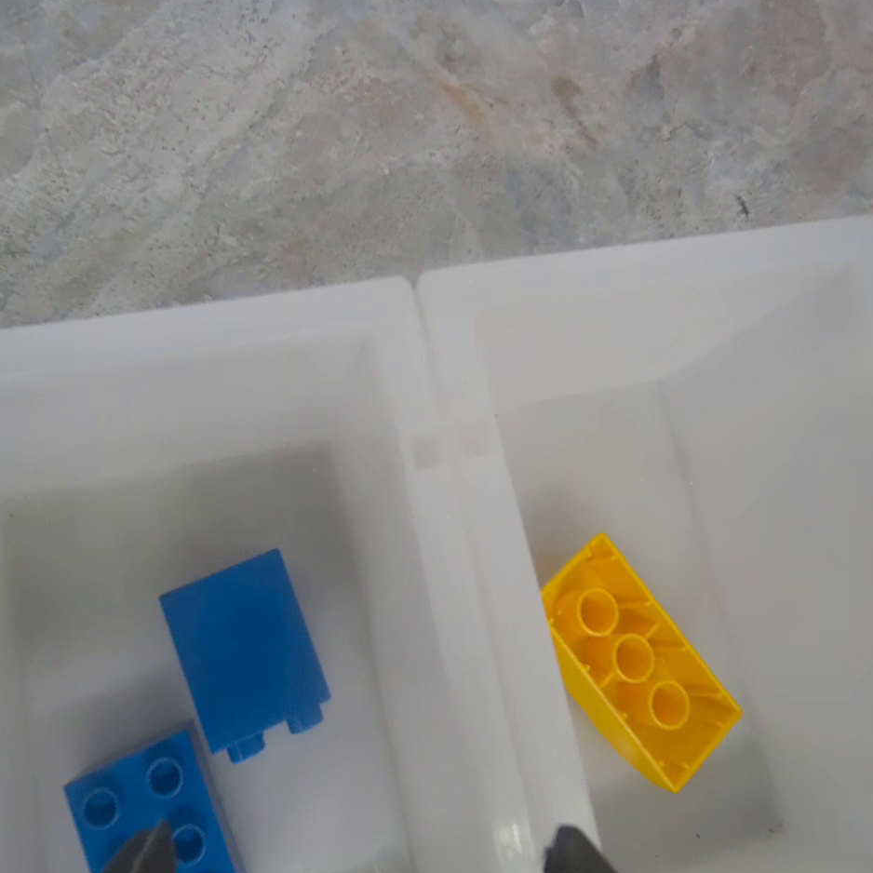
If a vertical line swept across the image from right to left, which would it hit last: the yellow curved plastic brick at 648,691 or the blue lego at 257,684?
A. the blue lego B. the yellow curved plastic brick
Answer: A
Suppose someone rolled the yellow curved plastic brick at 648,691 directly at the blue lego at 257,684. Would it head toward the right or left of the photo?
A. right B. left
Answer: B
